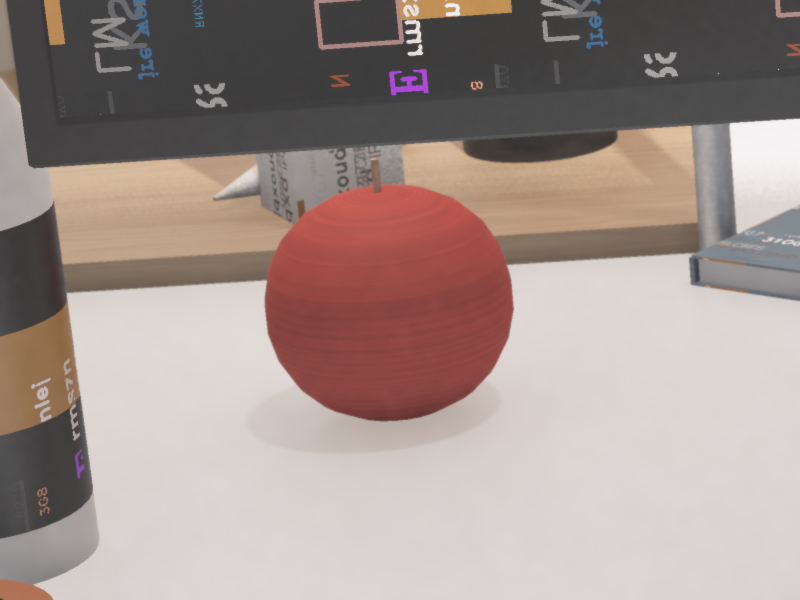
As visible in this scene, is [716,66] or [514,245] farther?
[514,245]

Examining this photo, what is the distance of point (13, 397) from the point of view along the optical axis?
29.93 inches

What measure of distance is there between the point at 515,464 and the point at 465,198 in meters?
0.254

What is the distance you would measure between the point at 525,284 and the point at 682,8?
360 millimetres

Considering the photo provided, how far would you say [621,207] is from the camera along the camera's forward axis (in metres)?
1.034

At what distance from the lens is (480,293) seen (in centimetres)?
84.5

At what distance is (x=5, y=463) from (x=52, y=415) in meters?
0.018

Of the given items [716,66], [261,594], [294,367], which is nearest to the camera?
[716,66]

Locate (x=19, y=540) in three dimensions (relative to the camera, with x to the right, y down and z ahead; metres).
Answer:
(-0.101, 0.064, 0.770)

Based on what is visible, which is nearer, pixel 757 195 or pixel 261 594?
pixel 261 594

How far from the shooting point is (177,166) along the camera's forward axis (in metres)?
1.155

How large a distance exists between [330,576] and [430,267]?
0.116 metres

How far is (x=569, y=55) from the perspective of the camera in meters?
0.645

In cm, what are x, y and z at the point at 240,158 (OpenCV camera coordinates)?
(-6.4, -5.7, 115.8)

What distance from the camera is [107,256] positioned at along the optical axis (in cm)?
103.8

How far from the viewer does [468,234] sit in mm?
851

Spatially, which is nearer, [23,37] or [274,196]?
[23,37]

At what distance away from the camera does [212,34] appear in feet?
2.145

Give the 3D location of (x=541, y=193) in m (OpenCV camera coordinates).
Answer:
(0.052, -0.039, 1.063)

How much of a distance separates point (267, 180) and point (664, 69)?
0.439 m

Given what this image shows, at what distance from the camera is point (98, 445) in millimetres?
877

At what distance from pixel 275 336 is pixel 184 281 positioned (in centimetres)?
17.9

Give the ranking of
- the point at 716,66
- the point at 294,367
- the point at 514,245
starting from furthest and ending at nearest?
the point at 514,245 → the point at 294,367 → the point at 716,66
